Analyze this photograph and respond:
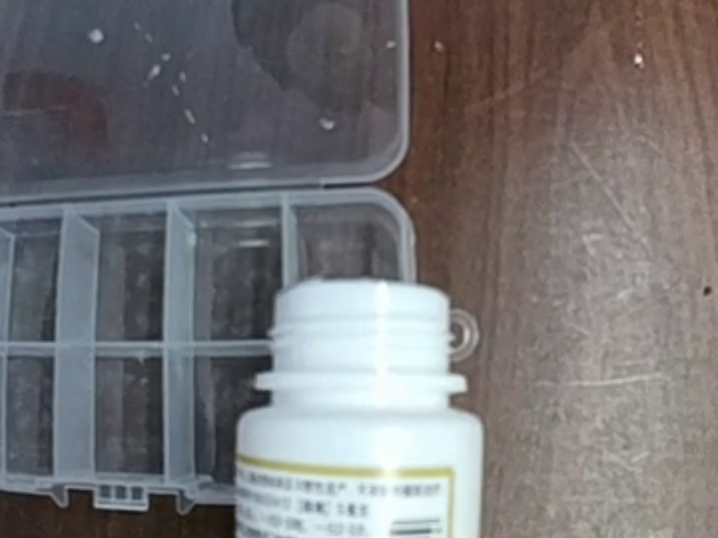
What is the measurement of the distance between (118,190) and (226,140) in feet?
0.093

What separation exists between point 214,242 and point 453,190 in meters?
0.058

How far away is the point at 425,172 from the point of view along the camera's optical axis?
16.0 centimetres

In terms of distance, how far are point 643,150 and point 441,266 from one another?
0.061 meters

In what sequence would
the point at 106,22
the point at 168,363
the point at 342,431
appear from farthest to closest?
the point at 168,363 → the point at 106,22 → the point at 342,431

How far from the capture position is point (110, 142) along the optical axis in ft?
0.478

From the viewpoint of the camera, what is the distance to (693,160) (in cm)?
15.9

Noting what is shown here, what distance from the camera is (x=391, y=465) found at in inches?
2.95

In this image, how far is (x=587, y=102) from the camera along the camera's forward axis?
0.536 feet

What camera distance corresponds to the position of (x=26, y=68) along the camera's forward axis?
4.97 inches

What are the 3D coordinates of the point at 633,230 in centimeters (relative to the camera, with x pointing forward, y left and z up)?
(15.6, -6.7, 0.9)

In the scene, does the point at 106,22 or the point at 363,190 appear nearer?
the point at 106,22

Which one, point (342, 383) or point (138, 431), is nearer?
point (342, 383)

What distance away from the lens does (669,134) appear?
161 mm

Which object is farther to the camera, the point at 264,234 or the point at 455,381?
the point at 264,234

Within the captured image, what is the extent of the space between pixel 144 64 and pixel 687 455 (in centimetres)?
15.1

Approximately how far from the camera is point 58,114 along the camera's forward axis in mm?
136

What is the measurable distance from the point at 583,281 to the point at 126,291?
0.108 m

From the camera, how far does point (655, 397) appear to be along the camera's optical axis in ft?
0.481

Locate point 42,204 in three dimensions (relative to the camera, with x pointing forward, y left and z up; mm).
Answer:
(148, 75, 15)

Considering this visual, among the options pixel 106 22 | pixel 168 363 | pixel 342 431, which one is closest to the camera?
pixel 342 431

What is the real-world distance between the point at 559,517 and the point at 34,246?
141 millimetres

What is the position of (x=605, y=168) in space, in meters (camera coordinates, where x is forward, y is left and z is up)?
(0.159, -0.062, 0.025)
